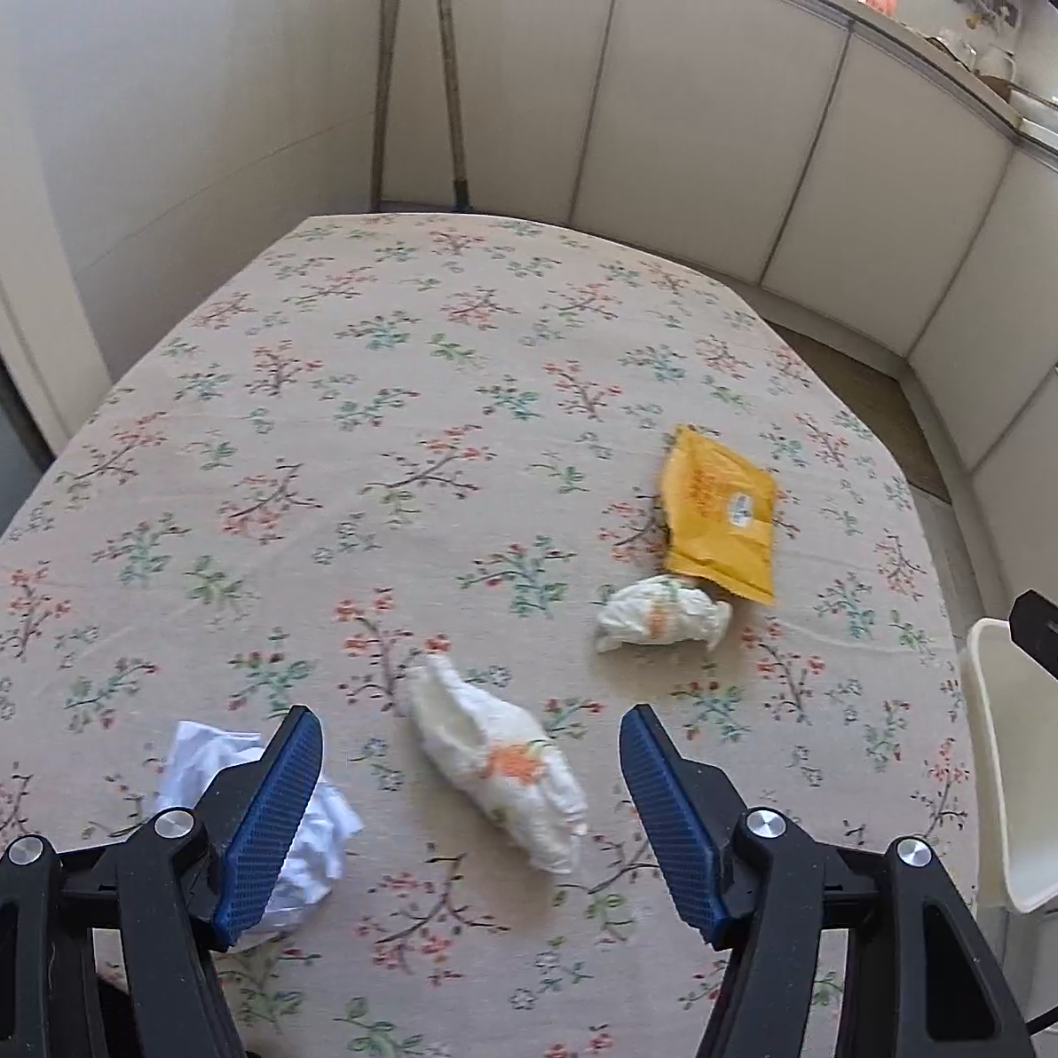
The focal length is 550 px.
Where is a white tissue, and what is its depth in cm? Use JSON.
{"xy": [485, 743], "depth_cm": 19.3}
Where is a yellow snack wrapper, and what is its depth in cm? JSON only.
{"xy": [718, 498], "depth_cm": 28.2}
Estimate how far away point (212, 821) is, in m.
0.074
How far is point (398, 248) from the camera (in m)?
0.426
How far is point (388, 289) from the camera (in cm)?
38.5
